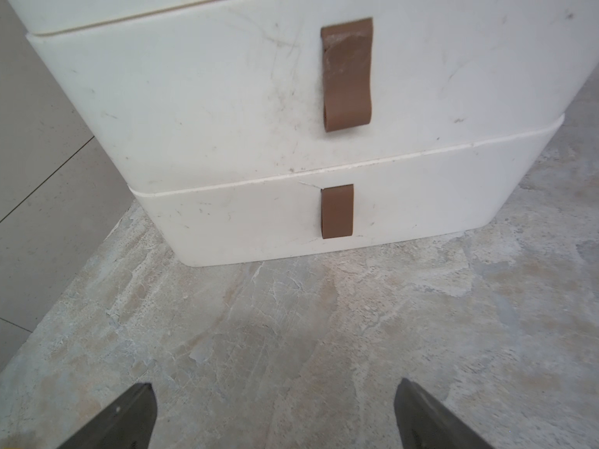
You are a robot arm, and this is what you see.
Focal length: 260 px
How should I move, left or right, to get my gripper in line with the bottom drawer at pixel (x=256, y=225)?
left

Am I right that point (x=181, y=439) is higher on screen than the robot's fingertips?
no

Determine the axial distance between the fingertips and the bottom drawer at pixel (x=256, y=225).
about 10 cm

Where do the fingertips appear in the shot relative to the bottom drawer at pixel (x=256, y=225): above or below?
below

